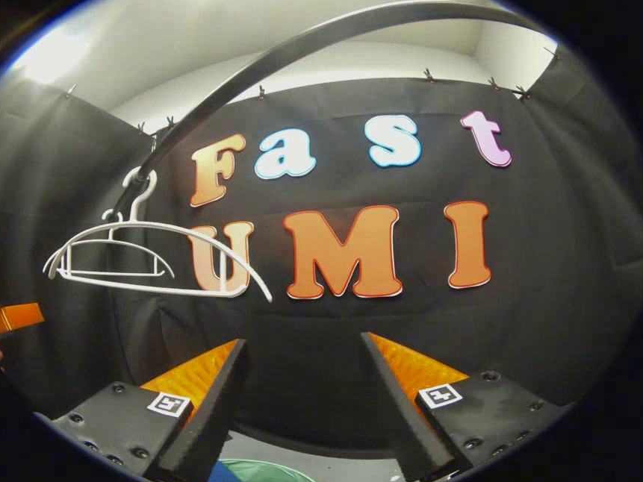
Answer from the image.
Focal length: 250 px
Question: camera distance: the spot at pixel (243, 263) less than the spot at pixel (241, 331)? Return a boolean.
Answer: true

Question: Depth of the spot at pixel (488, 315) from the viewer, in mm? A rough figure will do.
Answer: 611

Question: Tell me which of the spot at pixel (334, 401) and the spot at pixel (135, 264) is more distant from the lens.
Answer: spot at pixel (135, 264)

Question: From this vantage point, how far off is the spot at pixel (344, 368), in mm? A rough figure will do.
Answer: 719

Question: What is the direct line distance between the spot at pixel (135, 264) and the spot at pixel (241, 331), in mm? A rough figure will do.
Answer: 649

Question: How far does the spot at pixel (264, 370) lie from the point of view of this shot, in mm? A rough figure will do.
Answer: 792

